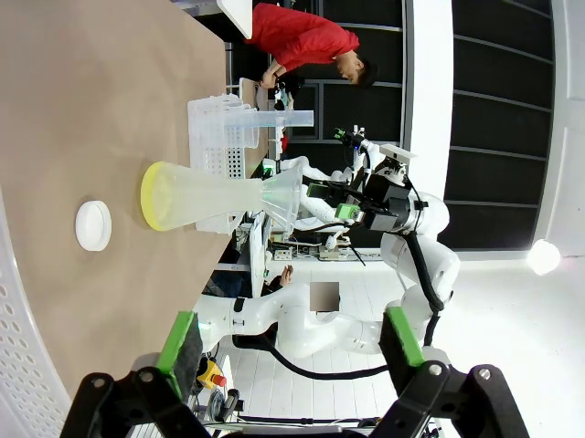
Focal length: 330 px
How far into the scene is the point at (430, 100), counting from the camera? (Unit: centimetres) Maybe 395.1 centimetres.
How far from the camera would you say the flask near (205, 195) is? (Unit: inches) About 17.0 inches from the camera.
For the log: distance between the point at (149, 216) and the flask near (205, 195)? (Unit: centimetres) Around 8.8 centimetres.
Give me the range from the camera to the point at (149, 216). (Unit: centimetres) Roughly 43.6 centimetres from the viewpoint.
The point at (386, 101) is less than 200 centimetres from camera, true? no
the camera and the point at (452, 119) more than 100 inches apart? yes
